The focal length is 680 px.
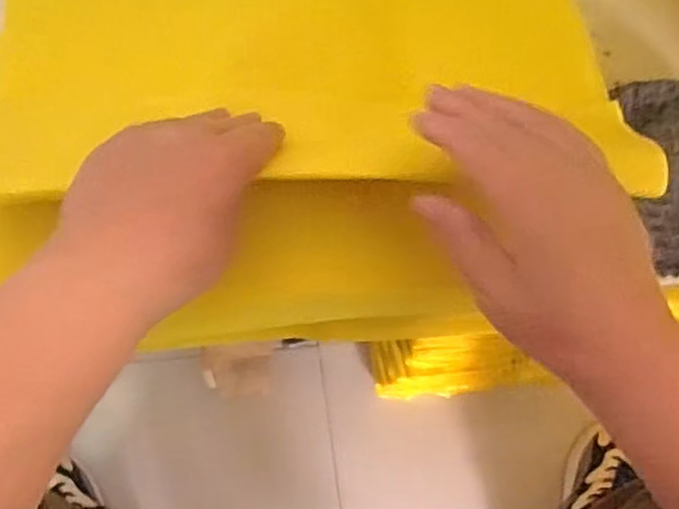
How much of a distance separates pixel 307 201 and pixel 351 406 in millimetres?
497

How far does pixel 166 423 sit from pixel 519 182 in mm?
636

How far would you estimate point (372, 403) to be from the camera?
821 millimetres

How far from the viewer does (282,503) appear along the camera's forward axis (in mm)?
773

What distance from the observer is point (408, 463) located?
0.80 m

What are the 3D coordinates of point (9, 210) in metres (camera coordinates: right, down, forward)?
(-0.186, -0.024, 0.368)

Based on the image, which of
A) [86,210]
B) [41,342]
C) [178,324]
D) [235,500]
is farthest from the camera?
[235,500]

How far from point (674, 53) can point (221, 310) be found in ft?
1.45

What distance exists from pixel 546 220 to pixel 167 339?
0.19 metres

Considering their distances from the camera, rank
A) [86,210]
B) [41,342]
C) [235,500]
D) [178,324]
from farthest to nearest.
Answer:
[235,500] → [178,324] → [86,210] → [41,342]

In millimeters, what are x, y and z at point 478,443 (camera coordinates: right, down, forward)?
(161, 225, 813)

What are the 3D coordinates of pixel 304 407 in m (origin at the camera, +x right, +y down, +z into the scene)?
(-0.045, 0.187, 0.817)

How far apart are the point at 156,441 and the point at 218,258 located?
577 mm

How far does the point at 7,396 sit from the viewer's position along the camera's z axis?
23.4 centimetres

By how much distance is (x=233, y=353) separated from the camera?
0.71 m

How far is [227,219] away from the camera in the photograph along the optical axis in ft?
0.95

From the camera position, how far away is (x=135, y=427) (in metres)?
0.80

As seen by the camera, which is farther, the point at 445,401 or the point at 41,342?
the point at 445,401

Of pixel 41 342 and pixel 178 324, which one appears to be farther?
pixel 178 324

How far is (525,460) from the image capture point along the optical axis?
797mm

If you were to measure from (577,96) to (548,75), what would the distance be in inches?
0.93

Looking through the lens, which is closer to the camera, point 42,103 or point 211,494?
point 42,103

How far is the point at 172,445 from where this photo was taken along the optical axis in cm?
79.4
